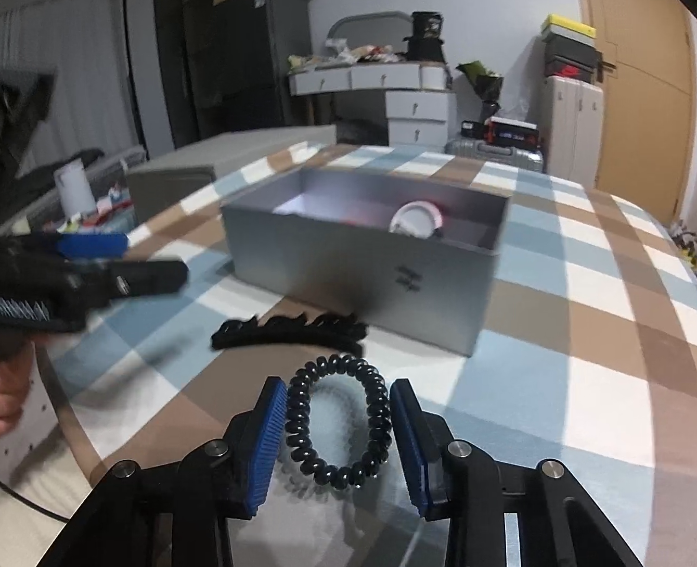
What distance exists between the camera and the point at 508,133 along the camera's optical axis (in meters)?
1.191

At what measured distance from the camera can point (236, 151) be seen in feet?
1.701

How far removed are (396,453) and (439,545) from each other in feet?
0.150

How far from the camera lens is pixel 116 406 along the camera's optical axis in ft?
0.465

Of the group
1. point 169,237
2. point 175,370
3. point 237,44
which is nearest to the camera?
point 175,370

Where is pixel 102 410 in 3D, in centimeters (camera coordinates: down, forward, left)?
(7.3, 13.8, 14.6)

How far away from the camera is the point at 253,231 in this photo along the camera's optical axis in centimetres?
20.2

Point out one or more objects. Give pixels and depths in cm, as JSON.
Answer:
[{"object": "black toothed hair clip", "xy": [287, 332], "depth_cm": 17.8}, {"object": "checked tablecloth", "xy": [591, 306], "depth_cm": 18.9}, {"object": "grey box", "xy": [357, 275], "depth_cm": 17.5}, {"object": "round pale disc", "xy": [417, 221], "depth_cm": 23.3}]

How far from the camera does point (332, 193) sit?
0.269 meters

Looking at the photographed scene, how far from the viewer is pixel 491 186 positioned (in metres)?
0.411

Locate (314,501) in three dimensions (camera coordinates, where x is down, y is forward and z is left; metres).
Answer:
(0.086, 0.106, 0.013)

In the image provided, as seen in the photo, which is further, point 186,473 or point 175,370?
point 175,370

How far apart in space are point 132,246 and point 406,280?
345 mm

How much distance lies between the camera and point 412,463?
0.076 meters

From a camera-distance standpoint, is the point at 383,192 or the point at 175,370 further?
the point at 383,192

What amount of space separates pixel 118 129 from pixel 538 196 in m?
3.549

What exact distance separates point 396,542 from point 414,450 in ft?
0.171

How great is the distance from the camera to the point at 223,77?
1.819 metres
